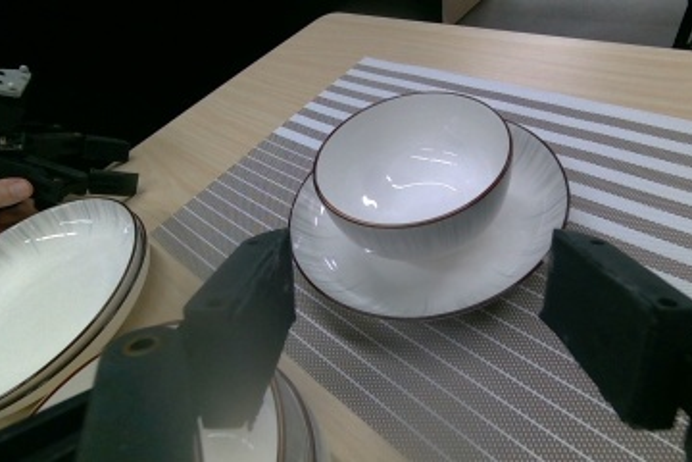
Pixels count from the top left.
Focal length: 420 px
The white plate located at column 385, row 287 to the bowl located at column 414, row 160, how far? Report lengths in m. 0.082 m.
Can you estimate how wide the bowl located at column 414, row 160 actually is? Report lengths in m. 0.108 m.
